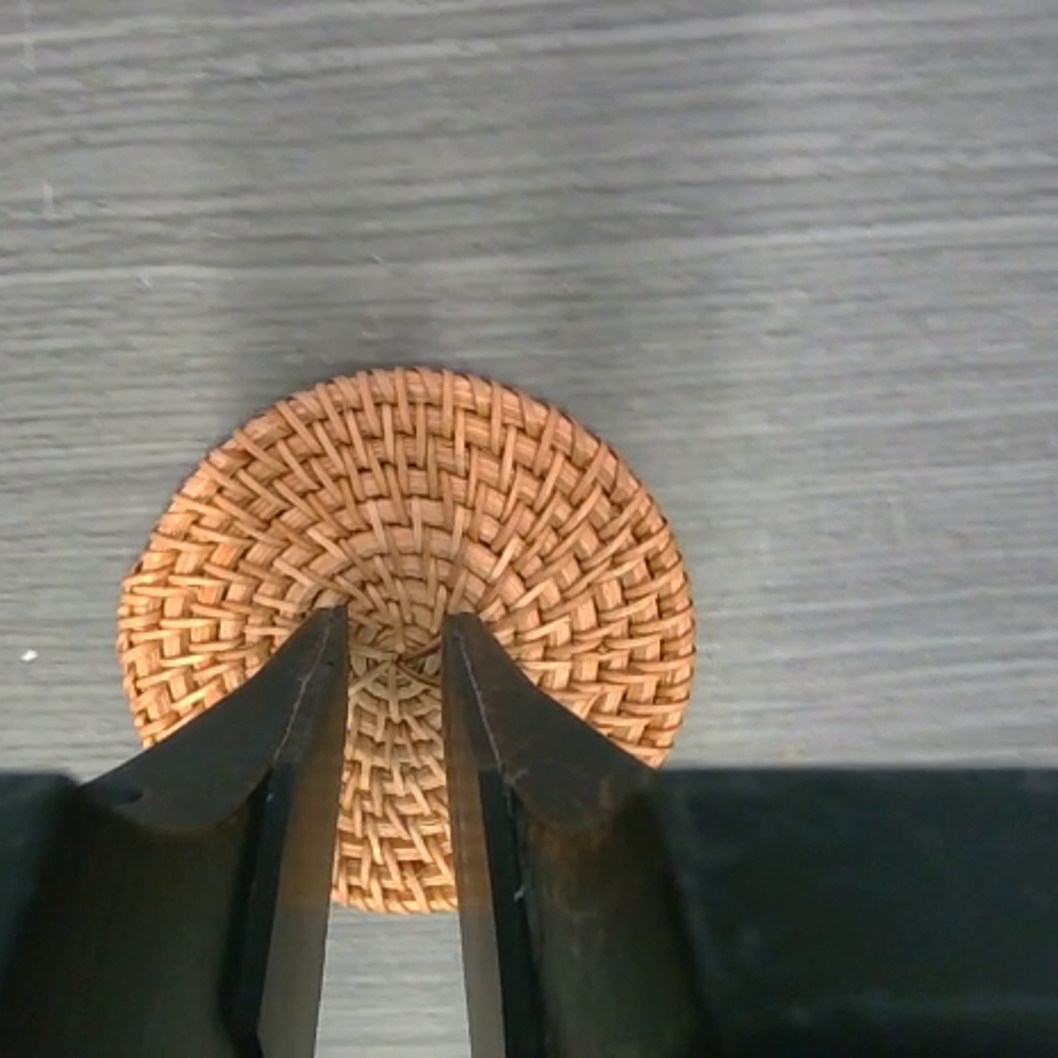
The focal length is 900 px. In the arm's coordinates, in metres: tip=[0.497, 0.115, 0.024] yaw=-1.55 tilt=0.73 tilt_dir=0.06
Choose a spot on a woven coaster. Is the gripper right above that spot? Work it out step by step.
Woven coaster: pixel (403, 494)
Where the gripper would land: (391, 627)
Gap right in the picture ≈ 0.001 m
Gap up in the picture ≈ 0.023 m
Picture right, in the arm's axes = (cos(yaw), sin(yaw)) = (cos(-1.55), sin(-1.55)) = (0.021, -1.000)
Picture up, in the arm's axes = (-sin(yaw), cos(yaw)) = (1.000, 0.021)
Move = gap right × picture right + gap up × picture up = 0.001 × (0.021, -1.000) + 0.023 × (1.000, 0.021) = (0.023, -0.001) m
Target = tip + move = (0.497, 0.115) + (0.023, -0.001) = (0.520, 0.114) m
Length of the move = √(0.023² + (-0.001)²) = 0.023 m
Lined up (within 0.02 m)? 0.023 ≥ 0.02, so no
